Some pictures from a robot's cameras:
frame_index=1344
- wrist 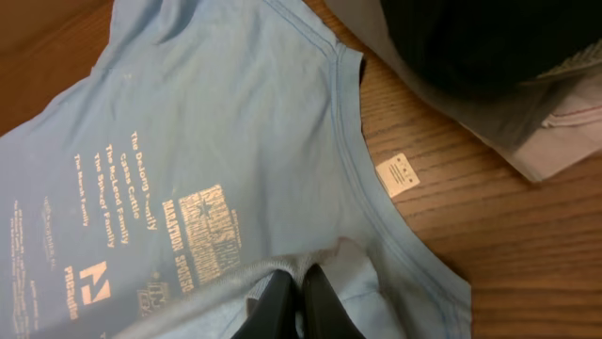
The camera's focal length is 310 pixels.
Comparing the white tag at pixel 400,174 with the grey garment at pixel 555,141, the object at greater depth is the white tag.
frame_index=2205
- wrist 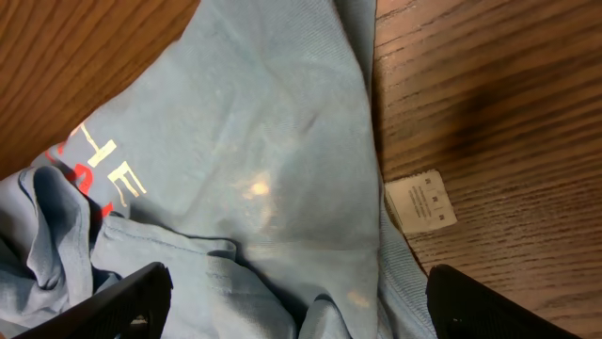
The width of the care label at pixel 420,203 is 3 cm.
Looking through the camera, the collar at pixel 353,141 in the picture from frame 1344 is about 24 cm away.
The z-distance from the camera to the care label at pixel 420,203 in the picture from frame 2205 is 14 cm.
